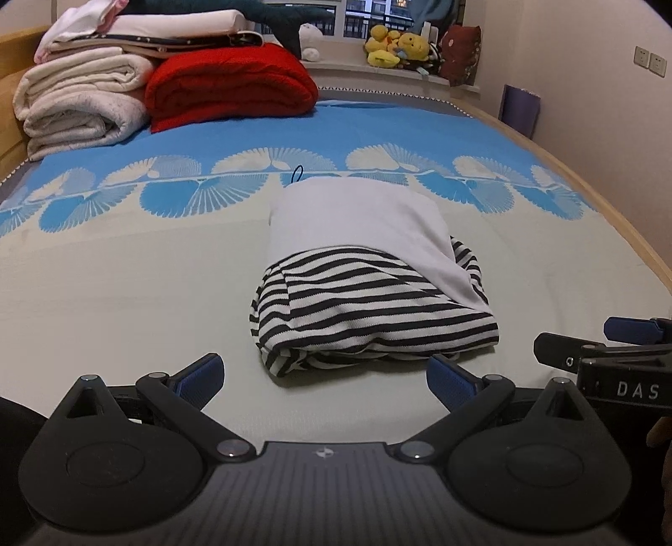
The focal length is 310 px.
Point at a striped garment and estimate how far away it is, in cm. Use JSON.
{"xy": [337, 305], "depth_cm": 28.7}
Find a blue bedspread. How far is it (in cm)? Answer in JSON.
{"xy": [201, 167], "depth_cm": 64.7}
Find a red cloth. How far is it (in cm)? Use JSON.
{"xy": [227, 82], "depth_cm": 79.6}
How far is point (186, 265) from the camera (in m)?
0.414
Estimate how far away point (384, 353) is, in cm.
30.6
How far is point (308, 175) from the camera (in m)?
0.633
